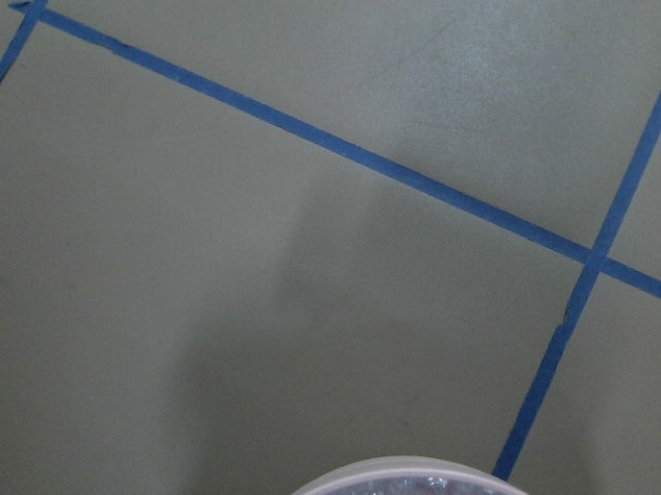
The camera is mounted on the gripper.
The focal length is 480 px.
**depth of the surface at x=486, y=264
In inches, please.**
11.7 inches

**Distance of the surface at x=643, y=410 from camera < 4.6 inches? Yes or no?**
no

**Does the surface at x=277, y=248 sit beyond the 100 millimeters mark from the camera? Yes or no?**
yes

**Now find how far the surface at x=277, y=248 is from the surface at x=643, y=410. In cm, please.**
24.0 centimeters

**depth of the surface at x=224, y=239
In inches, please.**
12.1 inches

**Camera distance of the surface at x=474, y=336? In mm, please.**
293 millimeters

